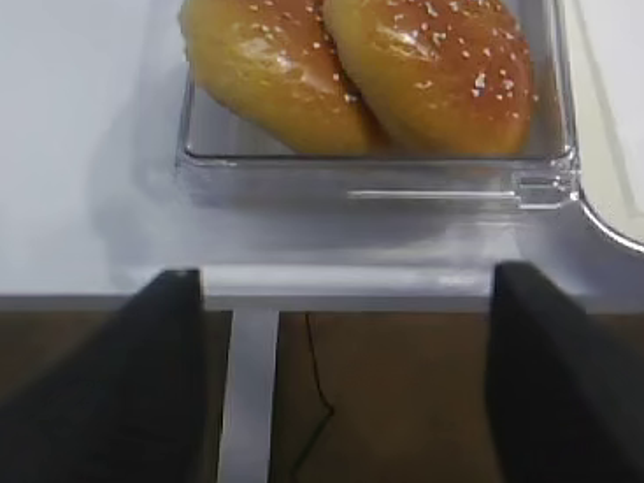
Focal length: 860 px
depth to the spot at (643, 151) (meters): 0.32
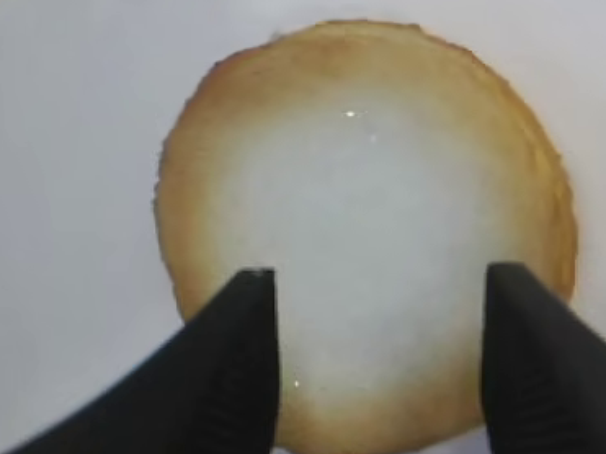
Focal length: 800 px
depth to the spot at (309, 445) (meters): 0.18
